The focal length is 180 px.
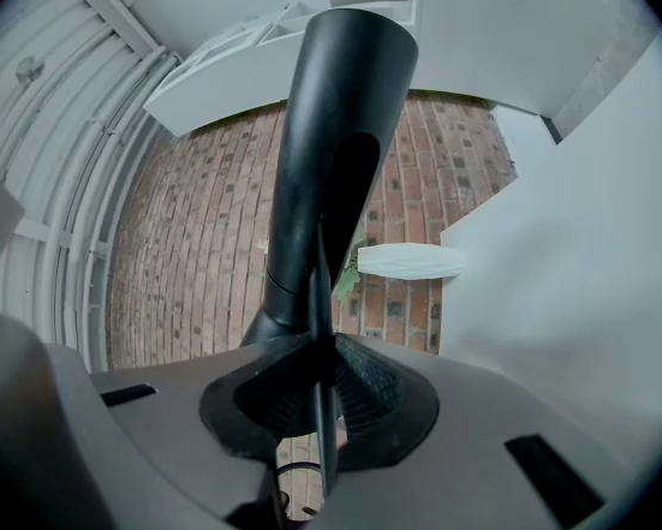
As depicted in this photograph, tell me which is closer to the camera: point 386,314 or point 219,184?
point 386,314

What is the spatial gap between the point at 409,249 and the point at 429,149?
16.51 inches

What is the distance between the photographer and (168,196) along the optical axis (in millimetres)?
663

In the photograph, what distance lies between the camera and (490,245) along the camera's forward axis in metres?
0.224

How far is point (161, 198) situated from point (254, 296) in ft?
2.524

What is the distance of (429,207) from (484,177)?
0.247 metres

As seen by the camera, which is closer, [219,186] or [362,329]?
[362,329]

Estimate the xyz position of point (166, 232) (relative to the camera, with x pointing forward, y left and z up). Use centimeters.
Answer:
(63.1, 73.6, 13.0)

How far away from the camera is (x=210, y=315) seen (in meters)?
0.539

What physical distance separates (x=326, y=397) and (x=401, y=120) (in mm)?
772

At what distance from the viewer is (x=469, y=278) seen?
29.0cm

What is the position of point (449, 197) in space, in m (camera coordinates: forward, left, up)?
(0.460, -0.355, 0.193)

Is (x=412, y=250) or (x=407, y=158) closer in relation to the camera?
(x=412, y=250)

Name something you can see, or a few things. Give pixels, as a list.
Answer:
- rod (322, 426)

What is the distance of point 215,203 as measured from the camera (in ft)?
1.960

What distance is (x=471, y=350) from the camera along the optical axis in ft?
0.864

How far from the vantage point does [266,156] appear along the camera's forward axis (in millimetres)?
586

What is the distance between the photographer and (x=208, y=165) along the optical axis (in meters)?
0.639
